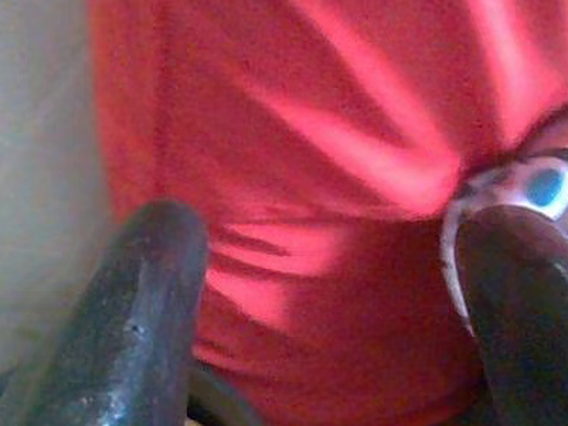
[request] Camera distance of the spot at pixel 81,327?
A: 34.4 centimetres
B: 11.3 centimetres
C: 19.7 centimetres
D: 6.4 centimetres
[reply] D
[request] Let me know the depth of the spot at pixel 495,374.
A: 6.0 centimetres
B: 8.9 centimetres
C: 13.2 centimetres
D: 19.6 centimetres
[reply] B
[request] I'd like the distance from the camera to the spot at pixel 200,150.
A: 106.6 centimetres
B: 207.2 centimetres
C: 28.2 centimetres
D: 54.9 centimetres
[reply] C
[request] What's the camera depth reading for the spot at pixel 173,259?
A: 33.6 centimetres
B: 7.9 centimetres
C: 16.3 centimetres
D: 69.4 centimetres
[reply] B
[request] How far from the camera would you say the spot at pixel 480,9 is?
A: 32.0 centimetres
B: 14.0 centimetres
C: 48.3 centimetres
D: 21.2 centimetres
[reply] D
